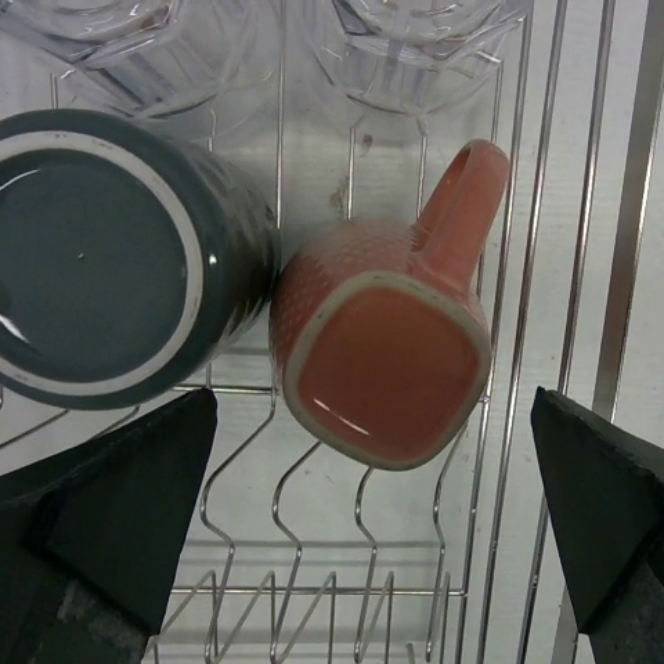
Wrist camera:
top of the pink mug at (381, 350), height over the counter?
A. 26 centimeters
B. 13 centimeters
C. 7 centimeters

B. 13 centimeters

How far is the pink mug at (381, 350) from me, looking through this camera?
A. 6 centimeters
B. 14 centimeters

B. 14 centimeters

